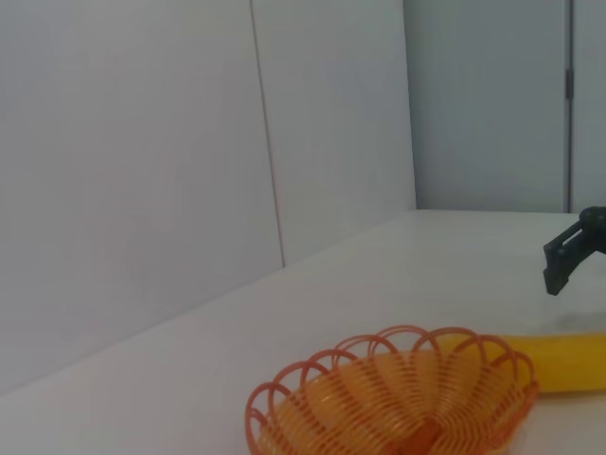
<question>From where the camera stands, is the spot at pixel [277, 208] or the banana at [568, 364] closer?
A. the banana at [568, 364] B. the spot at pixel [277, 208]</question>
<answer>A.</answer>
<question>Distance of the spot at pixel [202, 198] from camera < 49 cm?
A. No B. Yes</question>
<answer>A.</answer>
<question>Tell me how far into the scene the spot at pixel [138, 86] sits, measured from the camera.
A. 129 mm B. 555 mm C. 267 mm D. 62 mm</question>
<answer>B.</answer>
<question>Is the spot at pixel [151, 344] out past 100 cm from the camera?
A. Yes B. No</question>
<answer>B.</answer>
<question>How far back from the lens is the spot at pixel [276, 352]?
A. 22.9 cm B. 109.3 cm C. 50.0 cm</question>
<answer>C.</answer>
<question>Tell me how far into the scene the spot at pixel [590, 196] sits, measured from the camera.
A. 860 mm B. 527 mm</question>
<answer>A.</answer>
